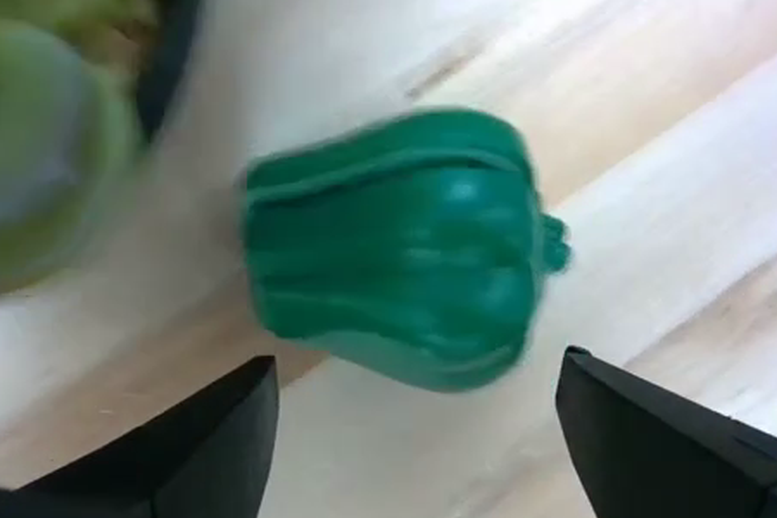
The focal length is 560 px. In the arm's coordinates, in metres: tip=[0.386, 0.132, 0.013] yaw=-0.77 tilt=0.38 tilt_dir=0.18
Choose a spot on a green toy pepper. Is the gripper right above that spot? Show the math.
Green toy pepper: at (401, 249)
Going straight down, the gripper lands at: (414, 378)
Offset right in the image ≈ -0.009 m
Offset up in the image ≈ 0.025 m
Image right, in the arm's axes = (cos(yaw), sin(yaw)) = (cos(-0.77), sin(-0.77)) = (0.718, -0.696)
Image up, in the arm's axes = (-sin(yaw), cos(yaw)) = (0.696, 0.718)
Move = offset right · image right + offset up · image up = -0.009 · (0.718, -0.696) + 0.025 · (0.696, 0.718) = (0.011, 0.024) m
Goal = tip + move = (0.386, 0.132) + (0.011, 0.024) = (0.397, 0.156) m
Length of the move = √(0.011² + 0.024²) = 0.026 m
Lined up (within 0.02 m)? 0.026 ≥ 0.02, so no
